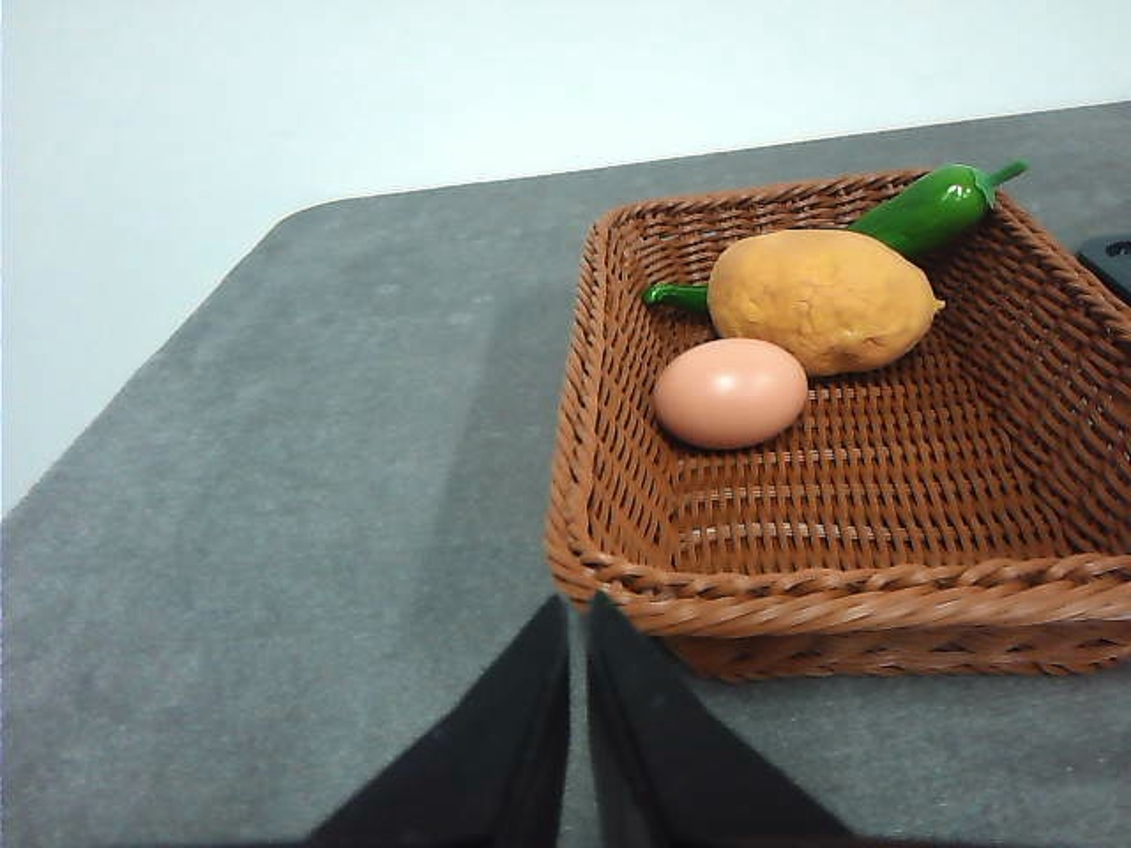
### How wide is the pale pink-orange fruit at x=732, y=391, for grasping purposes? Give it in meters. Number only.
0.060

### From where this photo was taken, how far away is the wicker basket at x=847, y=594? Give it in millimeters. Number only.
192

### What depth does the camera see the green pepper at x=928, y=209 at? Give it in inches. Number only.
14.3

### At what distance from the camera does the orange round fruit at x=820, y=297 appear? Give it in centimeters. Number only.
32.1

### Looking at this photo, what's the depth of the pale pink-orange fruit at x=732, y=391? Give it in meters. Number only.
0.301

